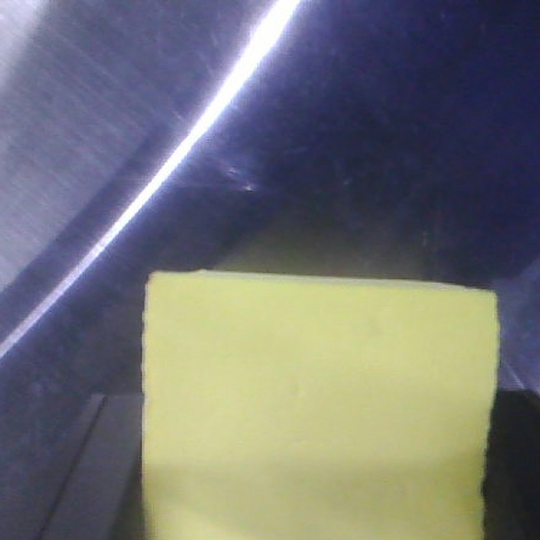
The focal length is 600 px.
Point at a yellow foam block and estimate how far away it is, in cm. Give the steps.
Pixel: (313, 411)
Endpoints: (142, 426), (488, 428)
Size in the image = sqrt((488 - 142)**2 + (428 - 426)**2) = 346 px
Real size ~ 5.3 cm
Distance from the camera = focal length * real size / size in the image = 600 * 5.3 / 346 = 9.2 cm
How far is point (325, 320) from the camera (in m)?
0.091
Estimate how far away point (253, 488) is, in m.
0.091
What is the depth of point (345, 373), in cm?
9.1
